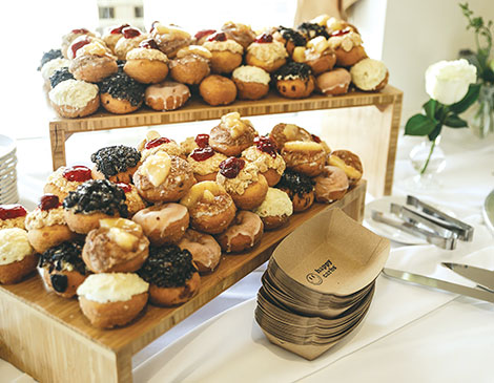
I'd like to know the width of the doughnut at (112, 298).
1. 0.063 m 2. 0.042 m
1

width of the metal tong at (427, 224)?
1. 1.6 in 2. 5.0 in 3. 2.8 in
1

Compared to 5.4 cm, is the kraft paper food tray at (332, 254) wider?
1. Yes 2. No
1

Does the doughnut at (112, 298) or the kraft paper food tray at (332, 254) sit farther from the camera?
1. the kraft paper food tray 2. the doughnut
1

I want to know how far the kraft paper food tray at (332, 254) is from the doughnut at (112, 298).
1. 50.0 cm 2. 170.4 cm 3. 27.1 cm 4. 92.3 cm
3

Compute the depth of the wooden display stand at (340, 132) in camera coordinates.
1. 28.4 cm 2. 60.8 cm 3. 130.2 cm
3

